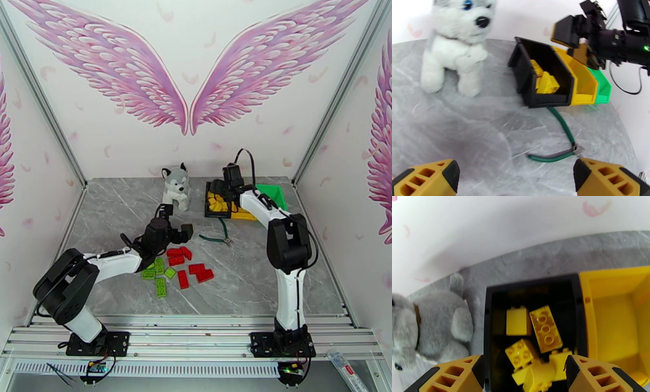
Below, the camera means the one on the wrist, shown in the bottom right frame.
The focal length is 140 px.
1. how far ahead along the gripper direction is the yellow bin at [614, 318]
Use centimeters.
8.5
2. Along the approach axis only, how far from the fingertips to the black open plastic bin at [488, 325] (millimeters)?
68
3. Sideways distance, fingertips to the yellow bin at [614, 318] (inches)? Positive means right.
5.7
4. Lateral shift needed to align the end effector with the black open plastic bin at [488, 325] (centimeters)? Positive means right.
-4.5
